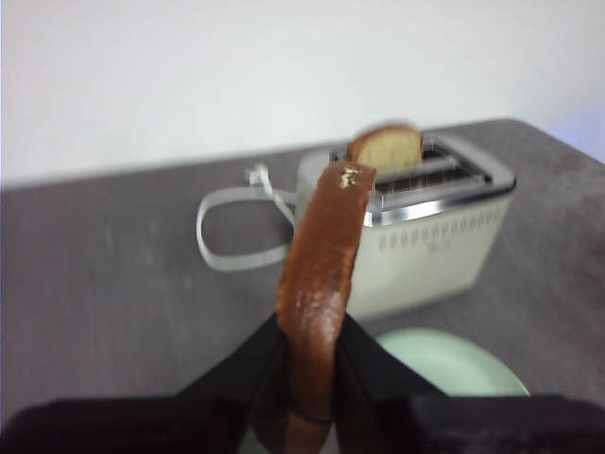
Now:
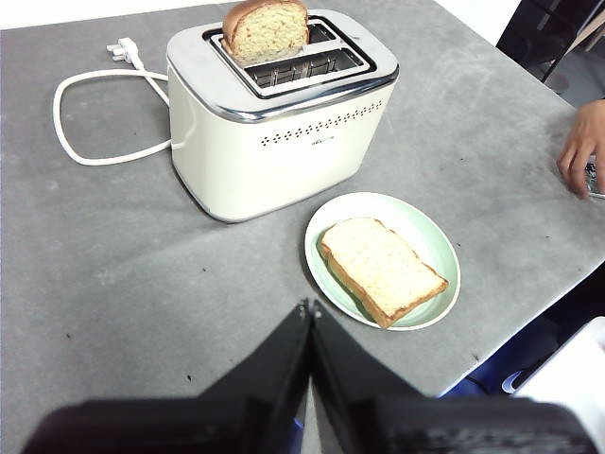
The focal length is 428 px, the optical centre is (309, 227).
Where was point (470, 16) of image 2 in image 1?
[583, 146]
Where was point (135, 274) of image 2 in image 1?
hidden
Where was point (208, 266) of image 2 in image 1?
hidden
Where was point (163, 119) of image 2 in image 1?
[286, 234]
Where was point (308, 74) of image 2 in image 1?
[423, 185]
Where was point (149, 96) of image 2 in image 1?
[276, 216]
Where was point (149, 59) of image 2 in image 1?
[277, 183]
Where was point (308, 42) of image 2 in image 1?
[423, 160]
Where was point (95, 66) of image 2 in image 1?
[233, 188]
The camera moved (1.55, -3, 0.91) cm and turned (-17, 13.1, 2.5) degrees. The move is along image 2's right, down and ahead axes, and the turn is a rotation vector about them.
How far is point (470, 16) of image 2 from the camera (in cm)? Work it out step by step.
Same point in image 1: (583, 146)
Lens distortion: small
Without the rotation = (583, 146) rotated by (17, -13.1, -2.5) degrees = (474, 10)
Shift in y = 10 - 16 = -6 px, too small to triangulate
Depth by eye ≈ 143.8 cm
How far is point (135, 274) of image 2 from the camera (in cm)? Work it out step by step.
Same point in image 1: hidden, so can't triangulate
Depth by eye ≈ 47.3 cm
